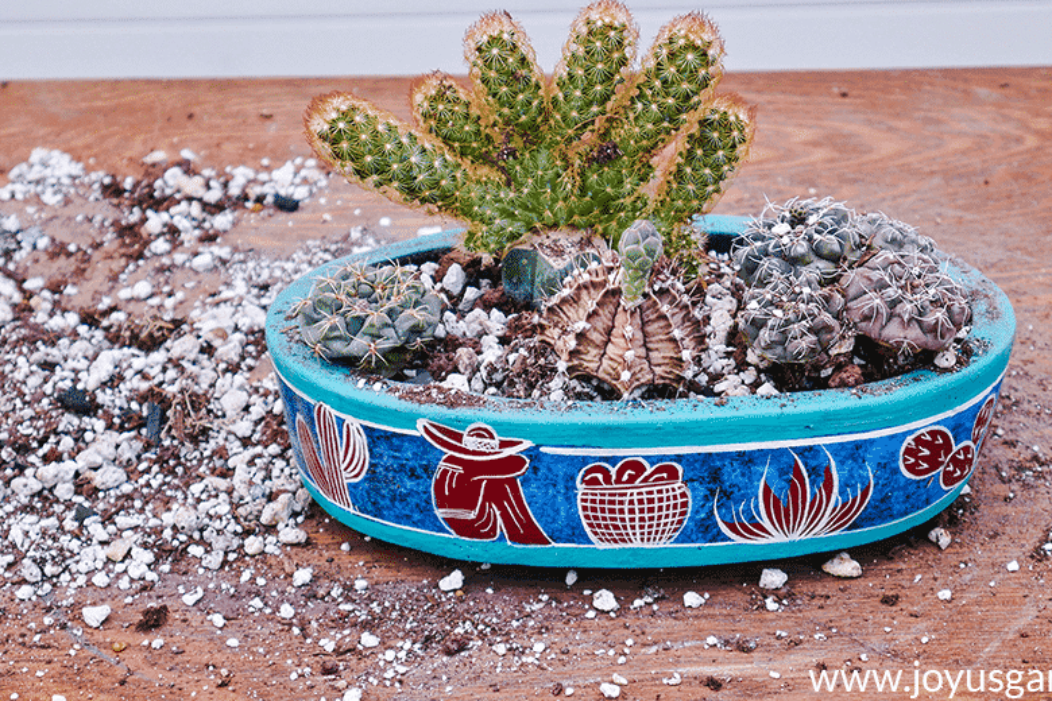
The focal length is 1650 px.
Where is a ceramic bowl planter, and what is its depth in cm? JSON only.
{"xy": [639, 454], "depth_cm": 54.0}
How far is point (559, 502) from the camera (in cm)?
55.0
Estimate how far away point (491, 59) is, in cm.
57.9
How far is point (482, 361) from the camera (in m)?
0.580
